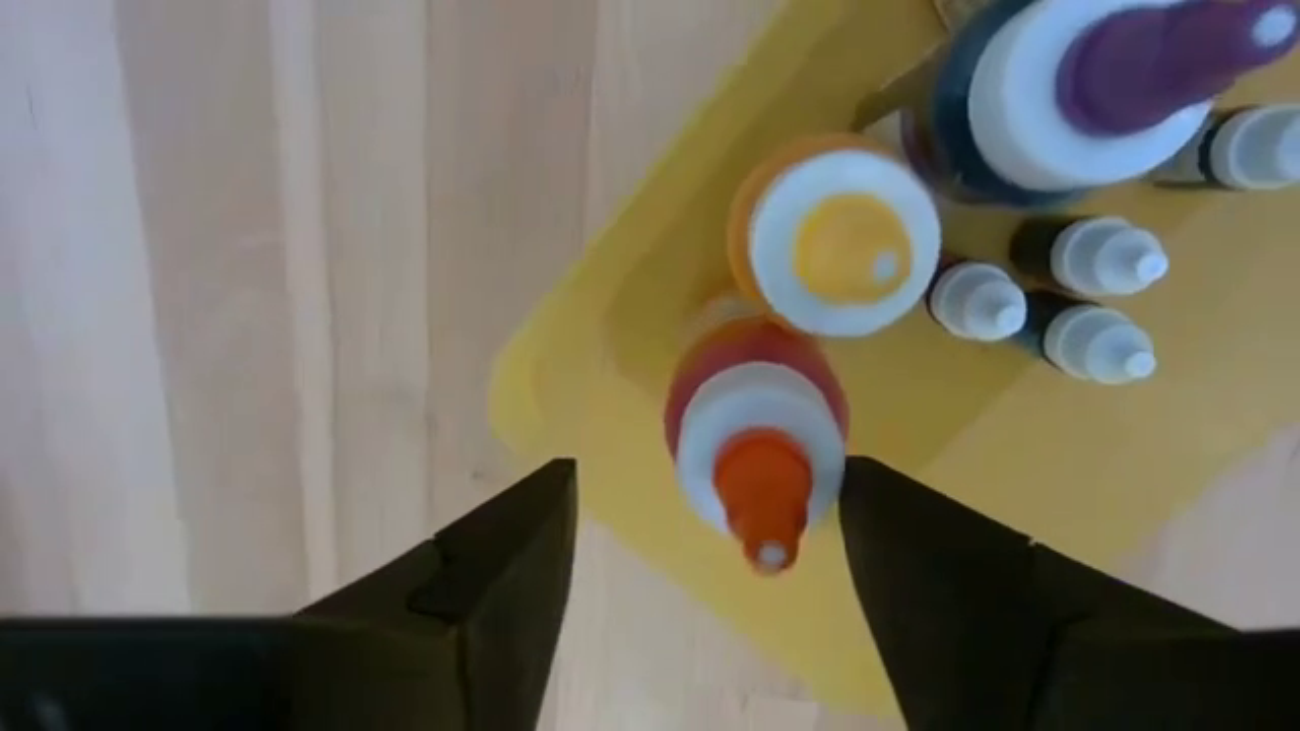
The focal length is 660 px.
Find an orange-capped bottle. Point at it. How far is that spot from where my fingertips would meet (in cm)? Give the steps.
Where the fingertips would meet: at (717, 486), depth ≈ 11.0 cm
Orange-capped bottle: at (756, 439), depth ≈ 10.1 cm
Forward = object depth - fingertip depth = 10.1 - 11.0 = -0.9 cm
Right of the fingertips ≈ 0.5 cm
Down from the fingertips ≈ -0.9 cm
Total distance = sqrt(forward^2 + right^2 + down^2) = sqrt((-0.9)^2 + 0.5^2 + (-0.9)^2) = 1.4 cm
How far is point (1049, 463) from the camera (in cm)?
20.0
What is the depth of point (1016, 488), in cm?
20.2
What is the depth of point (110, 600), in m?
0.249
